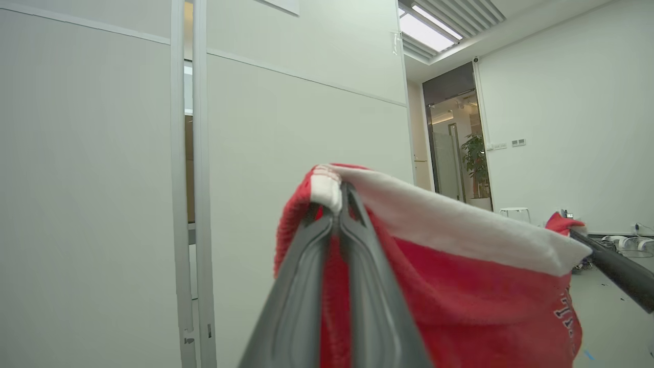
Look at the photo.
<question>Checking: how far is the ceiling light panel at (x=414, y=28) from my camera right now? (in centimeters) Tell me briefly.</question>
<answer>The camera is 281.7 centimetres from the ceiling light panel at (x=414, y=28).</answer>
